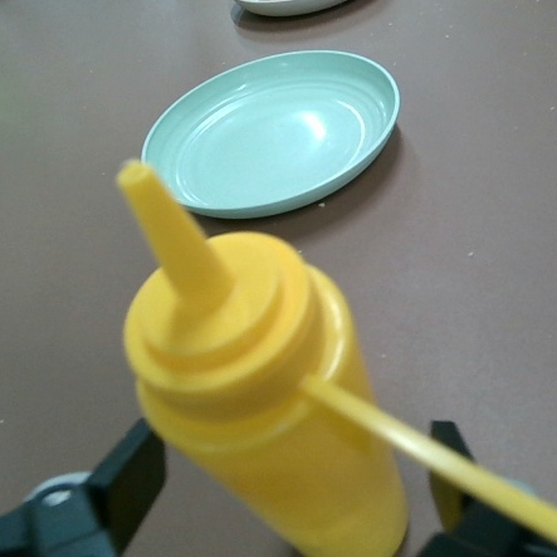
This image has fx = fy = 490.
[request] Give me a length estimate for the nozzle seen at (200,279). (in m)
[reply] 0.028 meters end to end.
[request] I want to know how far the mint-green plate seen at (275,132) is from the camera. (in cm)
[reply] 38.7 centimeters, roughly.
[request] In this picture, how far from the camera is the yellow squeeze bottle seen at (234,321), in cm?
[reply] 8.4 centimeters, roughly.
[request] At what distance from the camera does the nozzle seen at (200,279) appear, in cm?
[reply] Depth: 8.2 centimeters.
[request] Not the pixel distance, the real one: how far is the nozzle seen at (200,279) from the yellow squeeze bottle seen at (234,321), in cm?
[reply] approx 0.9 centimeters
